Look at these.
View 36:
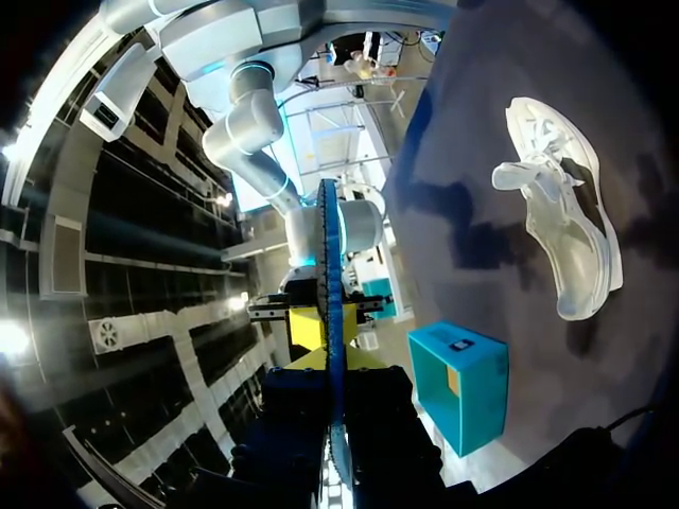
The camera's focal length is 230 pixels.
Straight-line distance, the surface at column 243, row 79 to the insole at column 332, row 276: 24.3 in.
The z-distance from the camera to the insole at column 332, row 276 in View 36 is 3.7 in.
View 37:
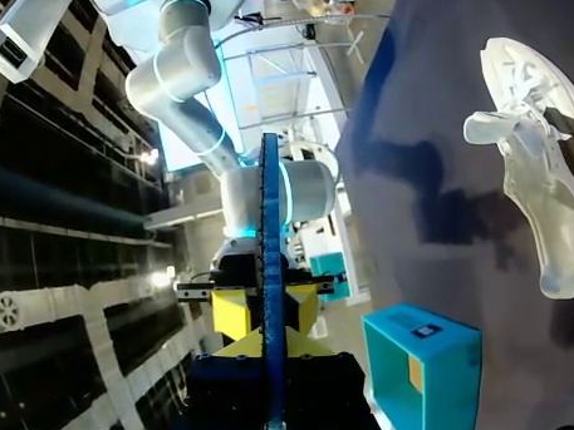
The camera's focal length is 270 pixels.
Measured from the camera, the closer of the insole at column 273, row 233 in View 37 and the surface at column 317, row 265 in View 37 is the insole at column 273, row 233 in View 37.
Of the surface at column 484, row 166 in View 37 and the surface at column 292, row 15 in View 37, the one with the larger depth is the surface at column 292, row 15 in View 37.
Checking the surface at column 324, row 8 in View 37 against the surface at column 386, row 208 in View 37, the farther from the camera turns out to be the surface at column 324, row 8 in View 37.
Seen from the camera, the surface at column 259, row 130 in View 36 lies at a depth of 15.5 in.
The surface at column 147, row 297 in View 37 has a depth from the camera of 201.0 in.
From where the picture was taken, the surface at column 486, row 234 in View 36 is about 15.8 in away.
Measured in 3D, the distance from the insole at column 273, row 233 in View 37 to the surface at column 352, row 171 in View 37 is 36.3 in.
